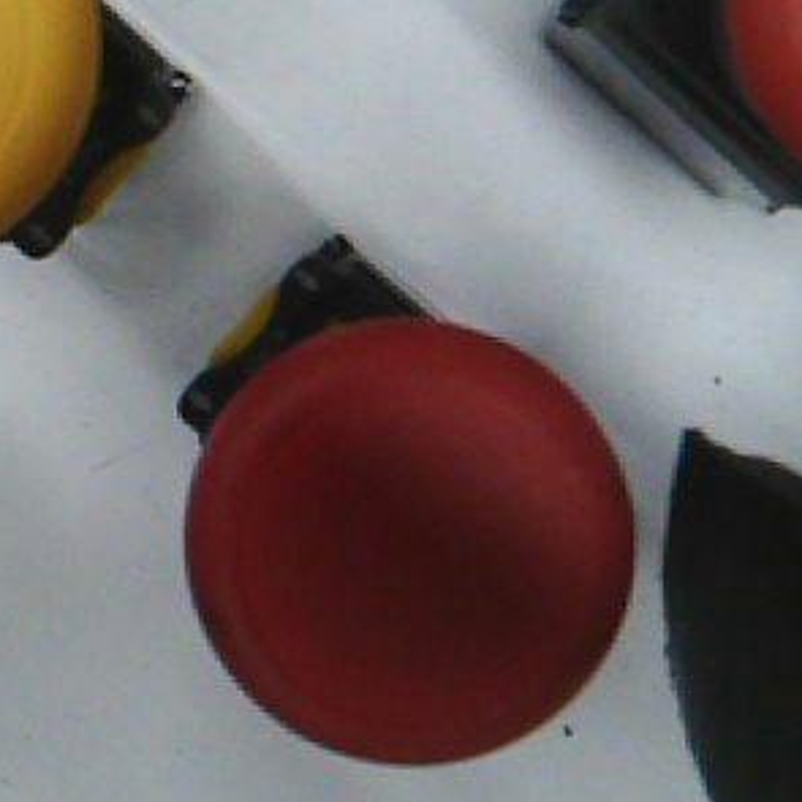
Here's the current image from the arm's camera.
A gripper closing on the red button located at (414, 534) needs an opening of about 37 mm.
